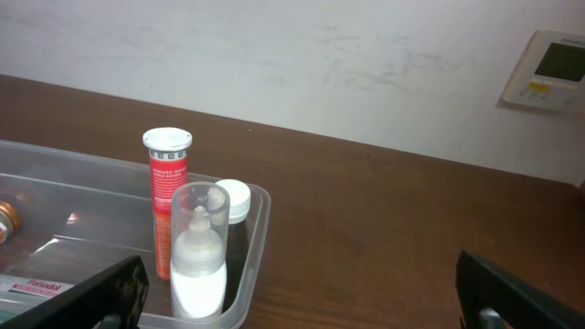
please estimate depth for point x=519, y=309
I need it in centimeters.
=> Roughly 6 cm from the viewpoint.
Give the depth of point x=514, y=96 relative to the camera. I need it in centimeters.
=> Its depth is about 55 cm.
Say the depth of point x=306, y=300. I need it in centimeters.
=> I'd say 28 cm.
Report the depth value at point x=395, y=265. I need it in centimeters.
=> It's about 34 cm away.
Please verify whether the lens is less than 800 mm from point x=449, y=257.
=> Yes.
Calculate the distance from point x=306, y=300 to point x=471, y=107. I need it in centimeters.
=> Best guess: 50 cm.
